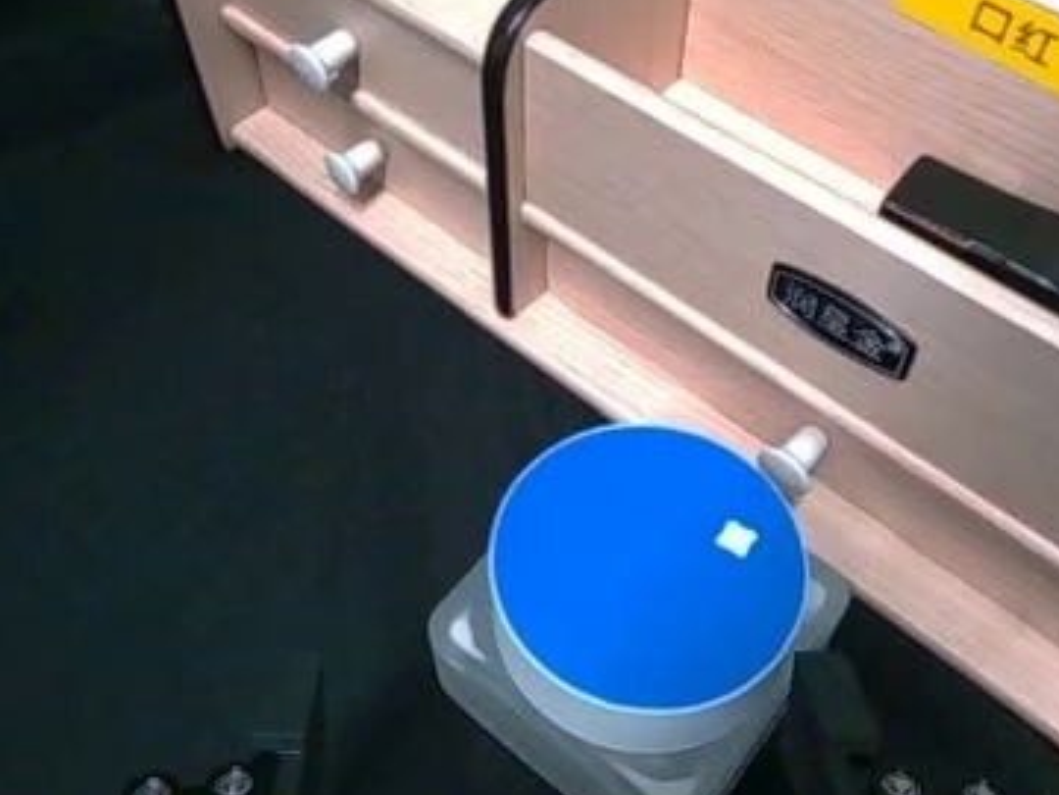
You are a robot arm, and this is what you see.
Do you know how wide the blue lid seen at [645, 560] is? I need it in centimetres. 5.3
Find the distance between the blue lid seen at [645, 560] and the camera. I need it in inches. 7.7
